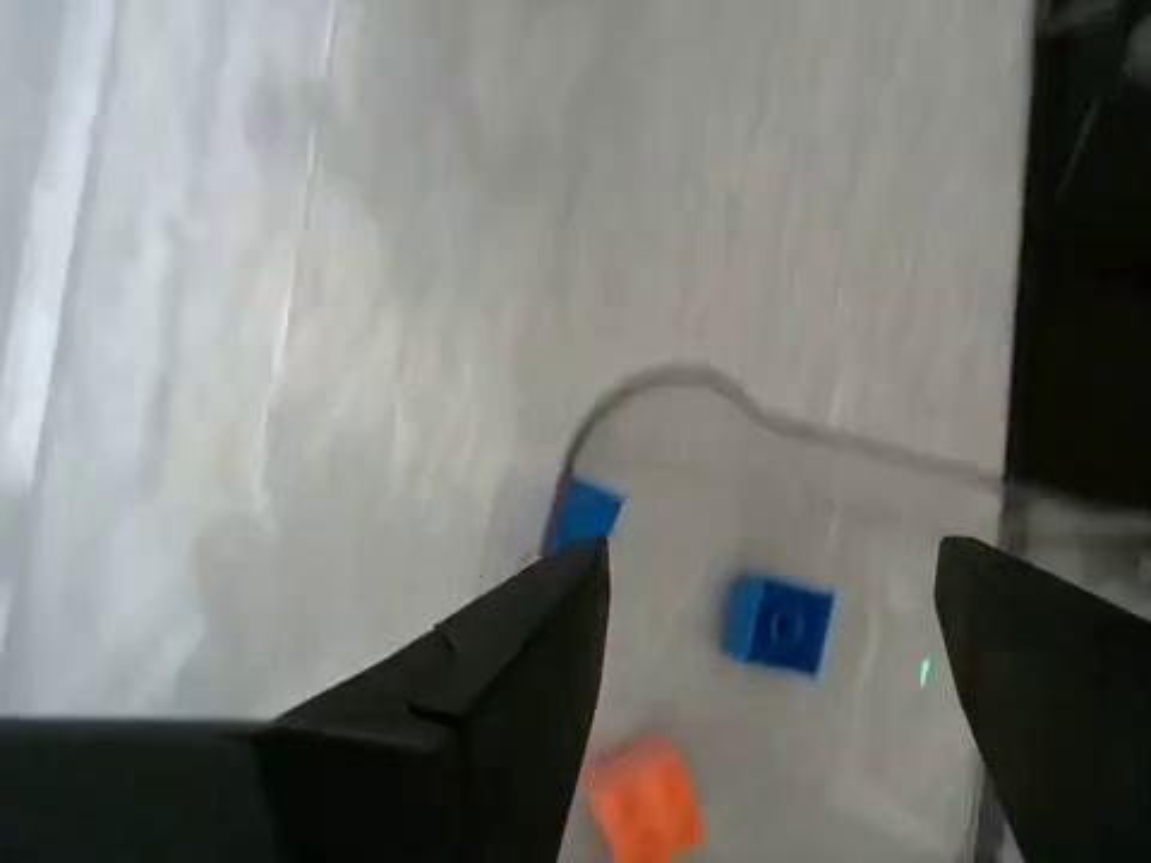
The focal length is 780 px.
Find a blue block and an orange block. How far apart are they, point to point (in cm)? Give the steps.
Blue block: pixel (780, 612), depth ≈ 28.4 cm
Orange block: pixel (641, 780), depth ≈ 27.2 cm
Difference across the image ≈ 7.6 cm
Depth difference = 28.4 - 27.2 = 1.2 cm
Distance = √(difference across the image² + depth difference²) = √(7.6² + 1.2²) = 7.7 cm
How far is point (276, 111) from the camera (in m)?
0.24
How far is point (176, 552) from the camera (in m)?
0.23
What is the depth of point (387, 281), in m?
0.26
